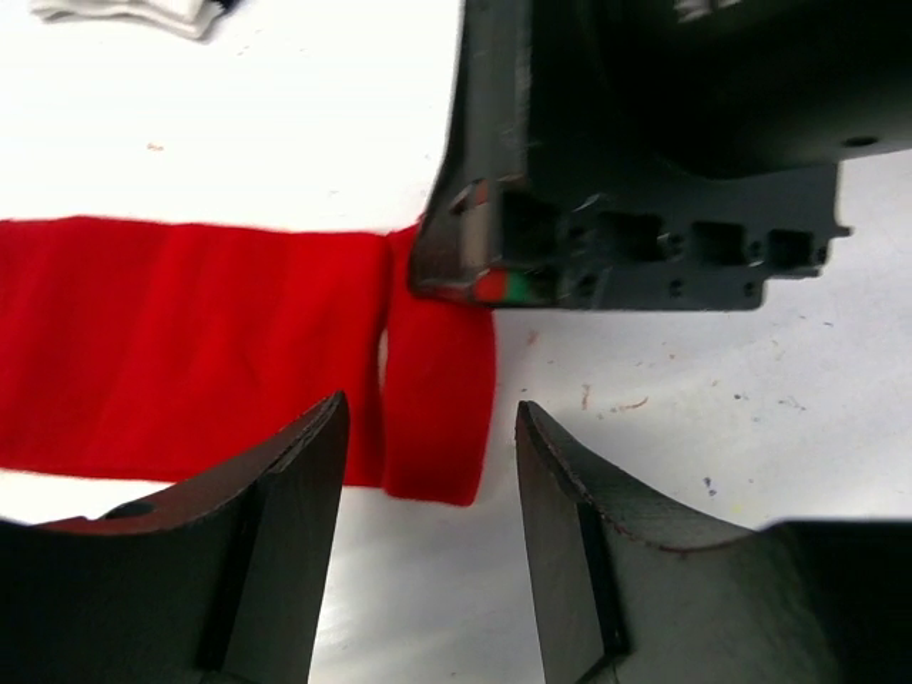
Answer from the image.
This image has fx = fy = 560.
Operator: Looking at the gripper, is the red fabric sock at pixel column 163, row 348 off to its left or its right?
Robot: Left
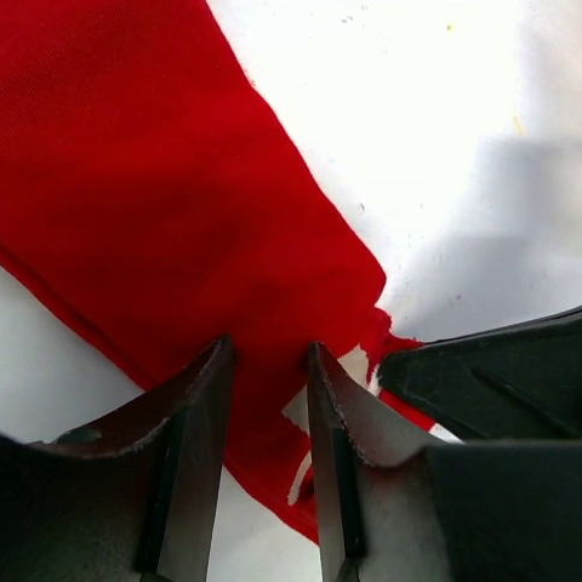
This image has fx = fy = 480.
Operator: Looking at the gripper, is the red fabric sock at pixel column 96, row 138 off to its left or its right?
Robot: Left
